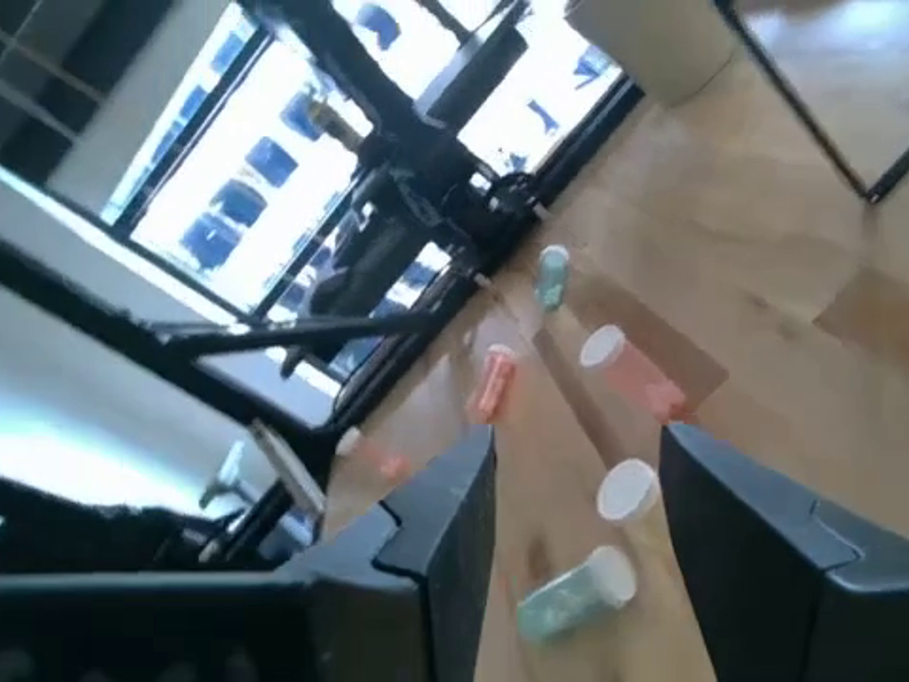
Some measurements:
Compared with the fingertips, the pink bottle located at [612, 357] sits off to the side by 3.2 cm right.
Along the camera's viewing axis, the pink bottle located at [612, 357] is 32.2 cm out.
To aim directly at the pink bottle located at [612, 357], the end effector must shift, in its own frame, down.
